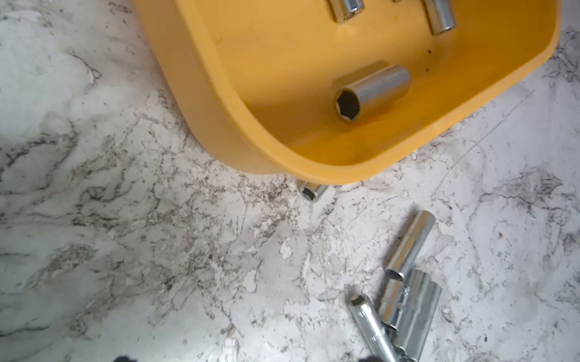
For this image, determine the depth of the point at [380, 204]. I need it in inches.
The depth of the point at [380, 204] is 8.5 in.
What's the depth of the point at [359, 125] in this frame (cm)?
Looking through the camera, the point at [359, 125] is about 19.6 cm away.
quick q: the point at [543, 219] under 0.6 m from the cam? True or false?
True.
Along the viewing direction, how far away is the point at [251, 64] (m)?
Along the camera's viewing axis, the point at [251, 64] is 0.169 m out.
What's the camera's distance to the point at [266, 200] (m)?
The point at [266, 200] is at a depth of 0.171 m.
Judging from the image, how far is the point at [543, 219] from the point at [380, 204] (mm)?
The actual distance between the point at [543, 219] and the point at [380, 204] is close to 193 mm.
